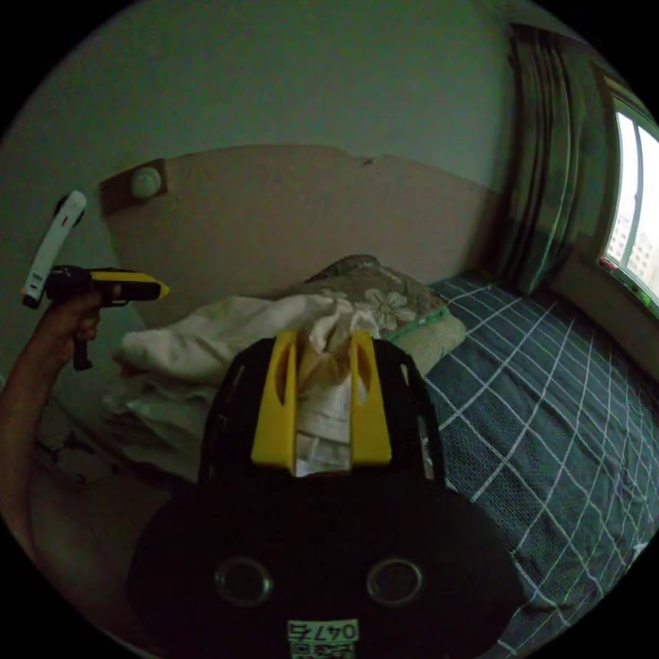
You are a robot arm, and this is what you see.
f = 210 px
line length the pillow seen at (381, 298) to the point at (473, 277): 94.4 cm
Euclidean distance the point at (510, 265) to the point at (498, 407): 125.4 cm
less depth (the point at (168, 250) vs the point at (469, 469)): the point at (469, 469)
viewer distance to the point at (177, 194): 39.6 cm
direct distance the point at (469, 469)–the point at (383, 259): 78.7 cm
depth reading for the point at (510, 265): 112.5 cm
the point at (383, 259) or the pillow seen at (381, 298) farther away: the point at (383, 259)
